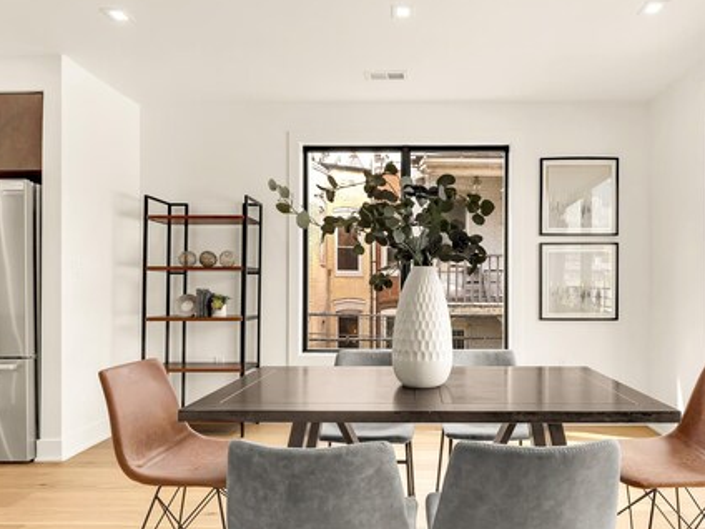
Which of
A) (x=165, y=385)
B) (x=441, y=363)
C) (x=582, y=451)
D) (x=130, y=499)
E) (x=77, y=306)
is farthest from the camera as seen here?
(x=77, y=306)

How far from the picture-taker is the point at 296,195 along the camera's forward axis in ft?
15.9

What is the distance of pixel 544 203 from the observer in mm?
4538

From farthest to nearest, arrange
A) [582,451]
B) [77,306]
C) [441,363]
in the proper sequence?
[77,306], [441,363], [582,451]

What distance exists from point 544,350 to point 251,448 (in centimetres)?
363

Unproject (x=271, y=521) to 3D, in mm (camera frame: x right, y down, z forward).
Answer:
(-183, 592, 1349)

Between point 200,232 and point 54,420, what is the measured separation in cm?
170

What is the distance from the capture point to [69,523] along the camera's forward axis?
9.43 ft

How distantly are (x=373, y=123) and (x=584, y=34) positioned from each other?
1.83 metres

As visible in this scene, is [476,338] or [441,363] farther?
[476,338]

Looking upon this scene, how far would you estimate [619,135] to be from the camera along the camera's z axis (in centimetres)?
449

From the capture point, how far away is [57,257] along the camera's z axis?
392cm

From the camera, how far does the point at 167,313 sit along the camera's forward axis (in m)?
4.75

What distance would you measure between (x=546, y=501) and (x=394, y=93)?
3.68 meters

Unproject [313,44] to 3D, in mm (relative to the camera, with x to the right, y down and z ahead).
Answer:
(-223, -1327, 3642)

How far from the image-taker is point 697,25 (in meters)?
3.16

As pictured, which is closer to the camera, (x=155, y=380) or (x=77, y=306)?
(x=155, y=380)

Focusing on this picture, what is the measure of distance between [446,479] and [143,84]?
396cm

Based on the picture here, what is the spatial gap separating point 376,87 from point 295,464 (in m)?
3.51

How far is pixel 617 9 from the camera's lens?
3007 mm

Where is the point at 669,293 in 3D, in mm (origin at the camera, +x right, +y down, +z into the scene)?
(2303, 209, 4024)

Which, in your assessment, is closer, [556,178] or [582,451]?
[582,451]

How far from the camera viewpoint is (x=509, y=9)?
3.05 meters
